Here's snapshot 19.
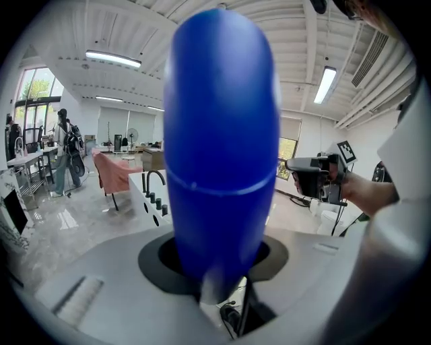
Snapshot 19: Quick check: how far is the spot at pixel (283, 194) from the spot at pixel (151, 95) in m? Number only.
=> 6.62
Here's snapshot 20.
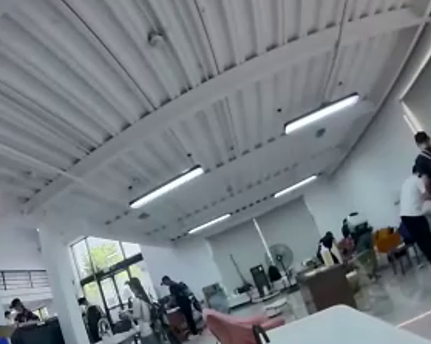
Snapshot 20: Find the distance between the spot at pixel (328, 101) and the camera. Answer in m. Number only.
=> 3.79
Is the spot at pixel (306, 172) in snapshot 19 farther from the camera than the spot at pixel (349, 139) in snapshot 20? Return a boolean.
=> False
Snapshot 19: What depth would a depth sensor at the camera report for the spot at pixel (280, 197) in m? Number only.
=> 2.79
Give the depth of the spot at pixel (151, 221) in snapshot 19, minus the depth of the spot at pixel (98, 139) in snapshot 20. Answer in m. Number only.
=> -1.61
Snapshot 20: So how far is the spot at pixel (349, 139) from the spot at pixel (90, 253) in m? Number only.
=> 6.75
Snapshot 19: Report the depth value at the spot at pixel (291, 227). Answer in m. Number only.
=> 1.49
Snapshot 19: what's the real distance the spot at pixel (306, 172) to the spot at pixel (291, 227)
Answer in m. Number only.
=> 2.10
